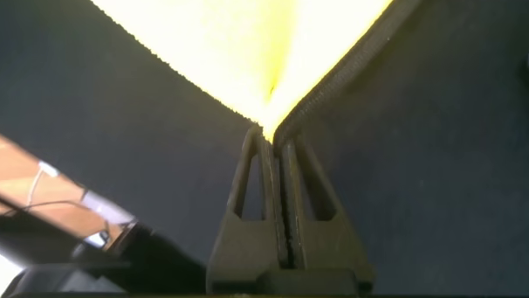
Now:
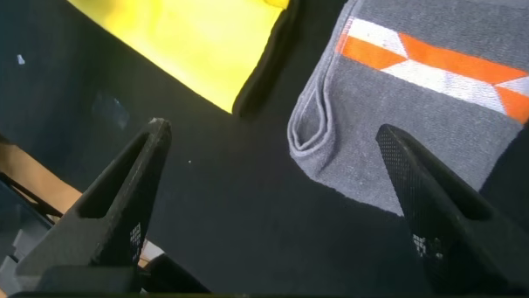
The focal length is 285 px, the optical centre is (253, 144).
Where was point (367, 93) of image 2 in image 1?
out of view
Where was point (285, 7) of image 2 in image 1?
out of view
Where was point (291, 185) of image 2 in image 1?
[467, 144]
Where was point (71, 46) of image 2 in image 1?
out of view
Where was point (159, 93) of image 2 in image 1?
out of view
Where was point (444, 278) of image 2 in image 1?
on the gripper
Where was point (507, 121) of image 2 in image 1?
out of view
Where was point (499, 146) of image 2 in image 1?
out of view
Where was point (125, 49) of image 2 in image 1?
out of view
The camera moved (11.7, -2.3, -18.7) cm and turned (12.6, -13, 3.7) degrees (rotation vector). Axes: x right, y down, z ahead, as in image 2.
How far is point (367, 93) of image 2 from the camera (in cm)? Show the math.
In image 1: out of view, so can't triangulate
Estimated depth: about 23.7 cm
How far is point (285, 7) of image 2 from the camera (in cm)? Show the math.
In image 1: out of view, so can't triangulate
Estimated depth: about 28.0 cm
